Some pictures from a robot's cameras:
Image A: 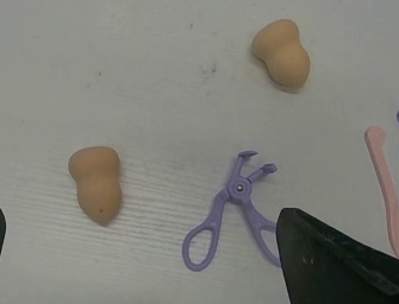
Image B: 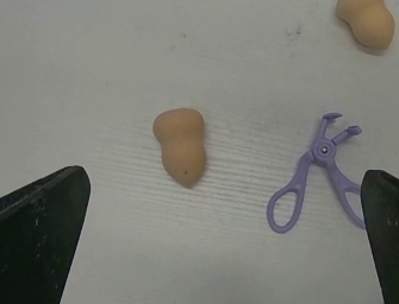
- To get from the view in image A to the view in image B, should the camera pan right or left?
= left
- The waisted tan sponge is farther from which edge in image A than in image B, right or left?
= right
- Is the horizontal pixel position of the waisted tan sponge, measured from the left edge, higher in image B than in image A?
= yes
